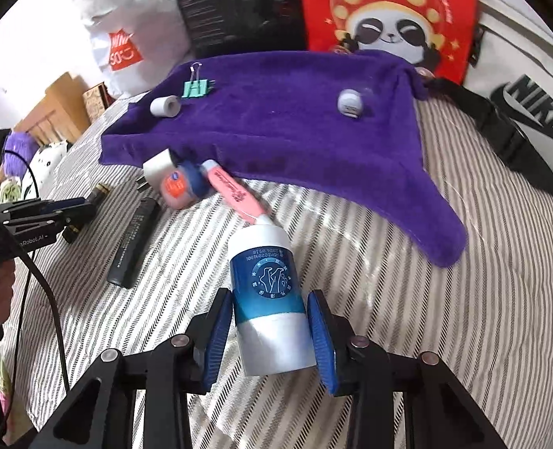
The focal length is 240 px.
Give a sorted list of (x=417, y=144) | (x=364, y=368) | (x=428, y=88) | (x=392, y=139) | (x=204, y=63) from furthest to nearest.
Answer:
(x=204, y=63) > (x=428, y=88) > (x=392, y=139) > (x=417, y=144) > (x=364, y=368)

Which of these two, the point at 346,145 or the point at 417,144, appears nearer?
the point at 417,144

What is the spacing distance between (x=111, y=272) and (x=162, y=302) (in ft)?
0.172

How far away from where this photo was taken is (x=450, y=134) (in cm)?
19.7

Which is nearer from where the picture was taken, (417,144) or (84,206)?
(417,144)

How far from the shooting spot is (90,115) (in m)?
0.637

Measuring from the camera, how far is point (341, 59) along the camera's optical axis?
0.803ft

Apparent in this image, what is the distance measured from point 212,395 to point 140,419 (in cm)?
5.7

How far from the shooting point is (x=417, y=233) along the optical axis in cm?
13.3

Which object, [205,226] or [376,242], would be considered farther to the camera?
[205,226]

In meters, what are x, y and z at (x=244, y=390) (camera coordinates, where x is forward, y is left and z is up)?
(0.108, 0.017, -0.090)

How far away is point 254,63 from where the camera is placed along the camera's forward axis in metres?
0.288

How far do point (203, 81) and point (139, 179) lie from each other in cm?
17.6

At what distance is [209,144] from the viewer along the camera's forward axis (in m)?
0.174

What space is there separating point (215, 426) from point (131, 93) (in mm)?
547

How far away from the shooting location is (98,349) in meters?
0.125

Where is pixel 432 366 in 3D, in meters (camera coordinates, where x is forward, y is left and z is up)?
(0.058, -0.053, -0.047)

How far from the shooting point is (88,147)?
1.023 ft

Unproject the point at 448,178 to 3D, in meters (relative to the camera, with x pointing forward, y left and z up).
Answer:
(0.166, -0.148, 0.041)

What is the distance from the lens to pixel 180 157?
19.5 centimetres

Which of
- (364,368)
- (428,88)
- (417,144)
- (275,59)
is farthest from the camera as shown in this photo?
(275,59)

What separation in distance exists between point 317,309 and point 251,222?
0.084 metres

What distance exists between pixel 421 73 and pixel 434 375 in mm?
345
